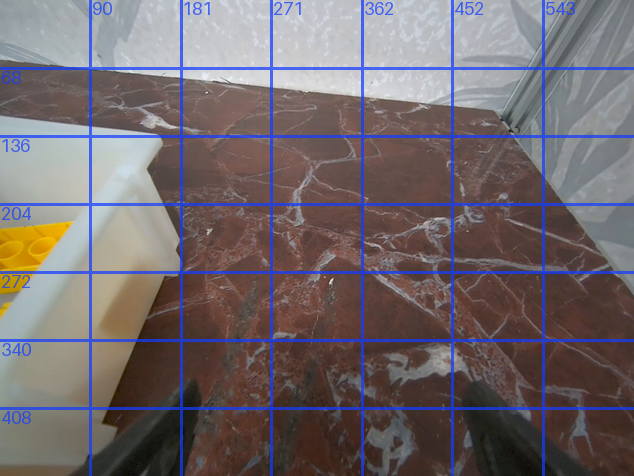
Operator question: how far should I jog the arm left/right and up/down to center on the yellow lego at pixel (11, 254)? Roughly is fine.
Left 0.18 m, up 0.01 m.

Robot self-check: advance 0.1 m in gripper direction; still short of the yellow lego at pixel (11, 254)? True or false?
False.

